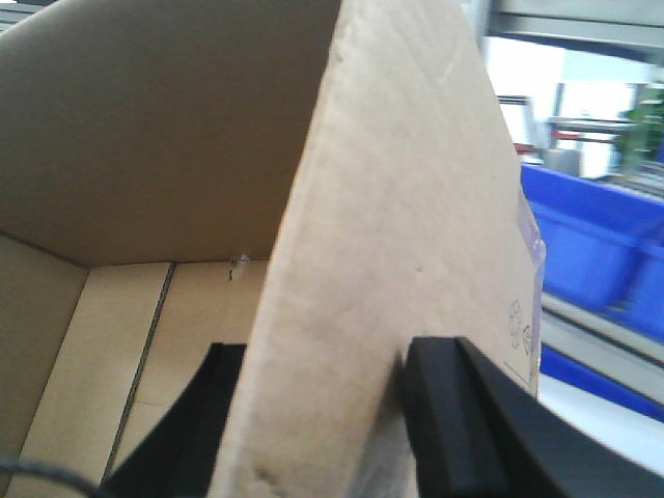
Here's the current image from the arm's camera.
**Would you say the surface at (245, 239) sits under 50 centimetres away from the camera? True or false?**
true

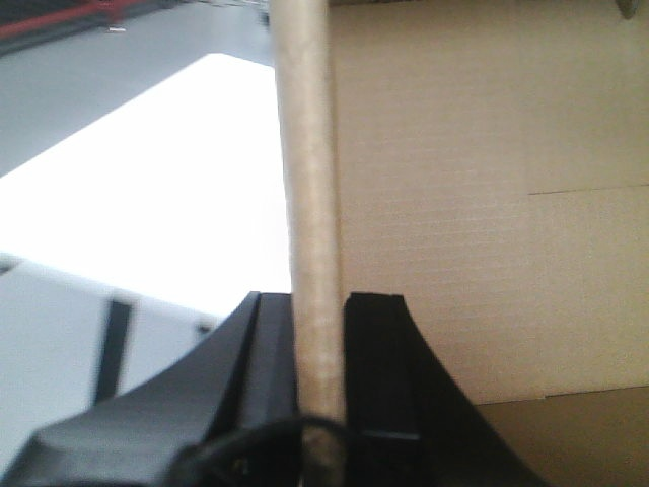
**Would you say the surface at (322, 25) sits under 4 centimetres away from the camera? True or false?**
false

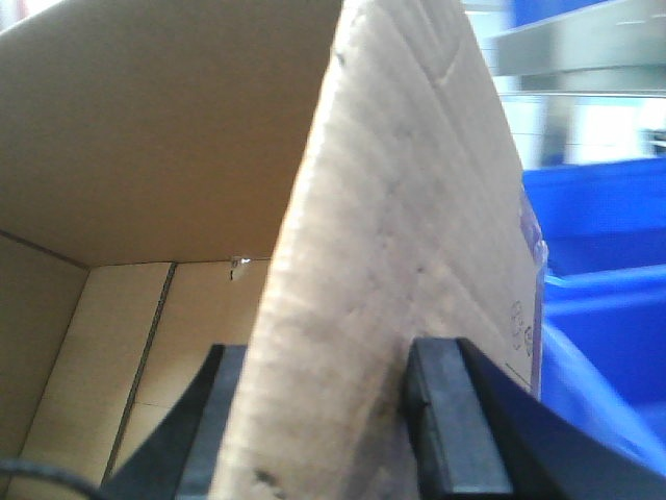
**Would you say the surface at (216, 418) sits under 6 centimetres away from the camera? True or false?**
false

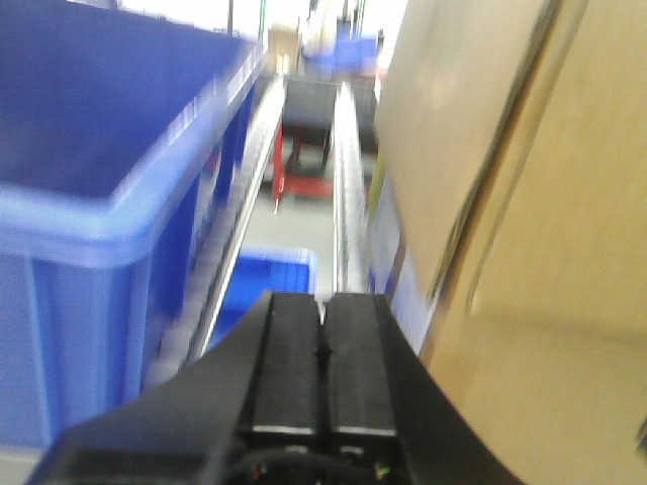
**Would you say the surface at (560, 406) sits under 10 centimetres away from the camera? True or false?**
false

